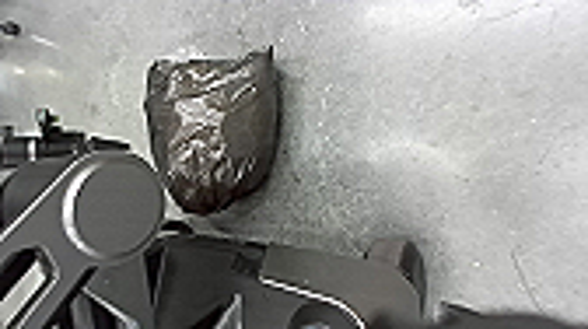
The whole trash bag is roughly 25.0 centimetres across.
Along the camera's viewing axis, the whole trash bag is 57.8 centimetres out.
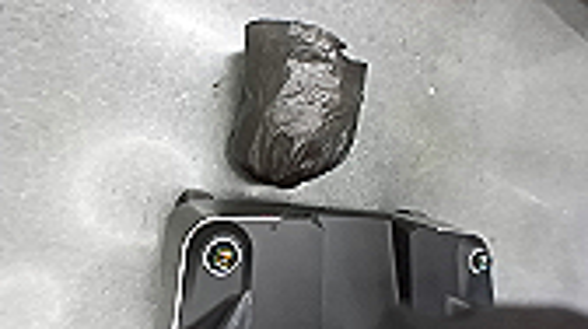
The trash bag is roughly 25.1 centimetres across.
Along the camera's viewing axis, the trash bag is 62.1 centimetres out.
